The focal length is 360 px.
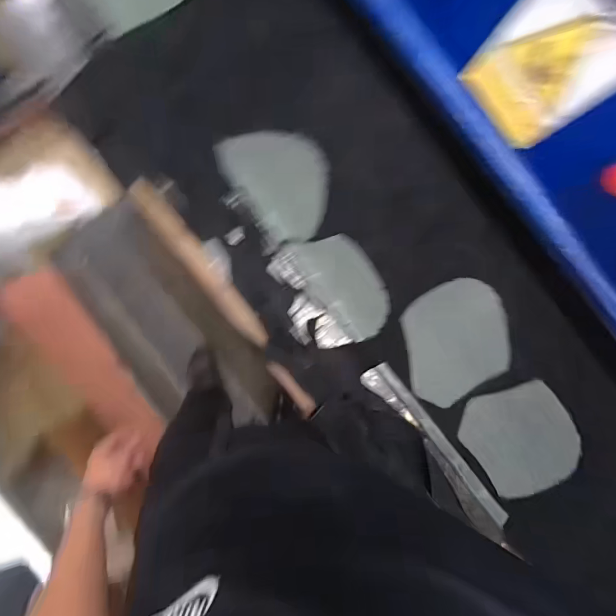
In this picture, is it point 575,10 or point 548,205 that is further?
point 548,205

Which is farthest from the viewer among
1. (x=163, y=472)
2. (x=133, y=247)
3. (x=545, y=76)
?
(x=133, y=247)

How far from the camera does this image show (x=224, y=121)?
2.161ft

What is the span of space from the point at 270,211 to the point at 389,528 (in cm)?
47.9

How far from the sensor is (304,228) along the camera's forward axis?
23.66 inches

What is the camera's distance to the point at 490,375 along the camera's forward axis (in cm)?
61.4

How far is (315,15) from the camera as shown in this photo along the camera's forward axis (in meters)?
0.603

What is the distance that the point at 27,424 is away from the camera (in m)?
1.370

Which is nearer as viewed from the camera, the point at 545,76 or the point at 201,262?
the point at 545,76

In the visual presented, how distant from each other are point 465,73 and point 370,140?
192 mm

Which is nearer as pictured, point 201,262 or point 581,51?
point 581,51

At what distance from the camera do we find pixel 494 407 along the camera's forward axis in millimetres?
622

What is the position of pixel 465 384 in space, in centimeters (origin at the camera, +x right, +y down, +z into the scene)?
(27.2, 13.2, 61.1)

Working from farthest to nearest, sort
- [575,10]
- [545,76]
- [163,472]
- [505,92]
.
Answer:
[163,472], [505,92], [545,76], [575,10]

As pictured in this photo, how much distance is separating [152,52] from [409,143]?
446mm

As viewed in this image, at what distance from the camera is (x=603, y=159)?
1.424 feet

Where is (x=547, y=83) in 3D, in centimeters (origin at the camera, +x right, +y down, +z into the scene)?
(28.7, -26.8, 42.4)

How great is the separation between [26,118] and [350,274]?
5.156 feet

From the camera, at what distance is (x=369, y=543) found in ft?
1.246

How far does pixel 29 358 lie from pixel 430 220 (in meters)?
1.781

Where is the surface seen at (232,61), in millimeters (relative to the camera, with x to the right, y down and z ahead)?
(-133, -435, 627)

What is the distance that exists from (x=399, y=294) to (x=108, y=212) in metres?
1.326

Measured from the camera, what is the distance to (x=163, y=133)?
61.3 centimetres
